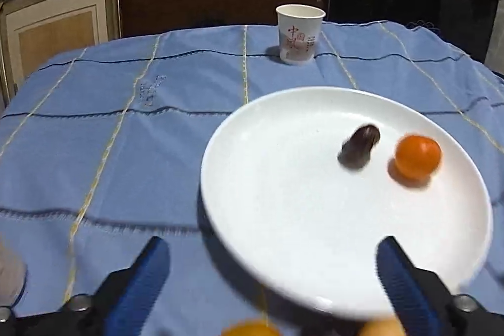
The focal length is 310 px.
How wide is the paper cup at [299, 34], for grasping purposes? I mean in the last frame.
5.9 centimetres.
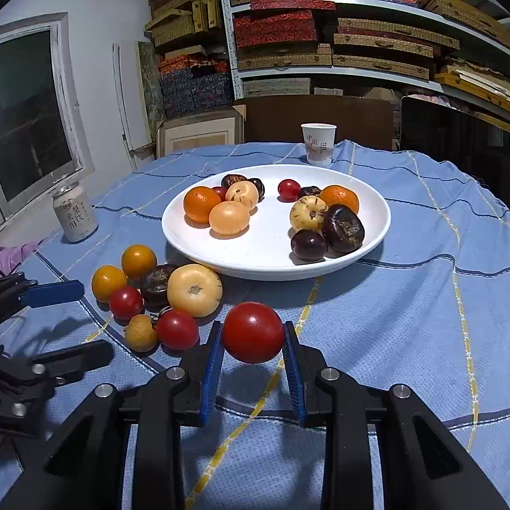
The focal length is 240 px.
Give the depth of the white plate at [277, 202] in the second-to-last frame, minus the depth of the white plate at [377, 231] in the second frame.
4.7 centimetres.
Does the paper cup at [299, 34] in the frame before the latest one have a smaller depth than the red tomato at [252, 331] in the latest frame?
No.
